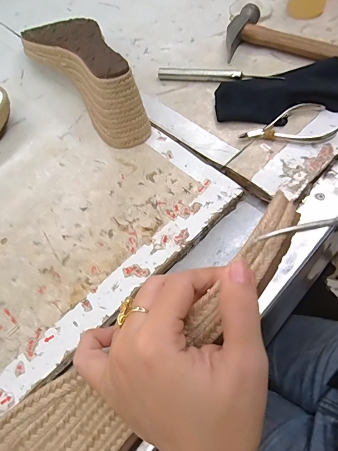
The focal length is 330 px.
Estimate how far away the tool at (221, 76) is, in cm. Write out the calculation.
Edge pixels: (158, 73), (284, 78)
Real span parallel to the image plane ~ 15.4 cm
Span in pixels = sqrt((284 - 158)**2 + (78 - 73)**2) = 126 px
Distance = focal length * real span / span in pixels = 330 * 15.4 / 126 = 40.3 cm
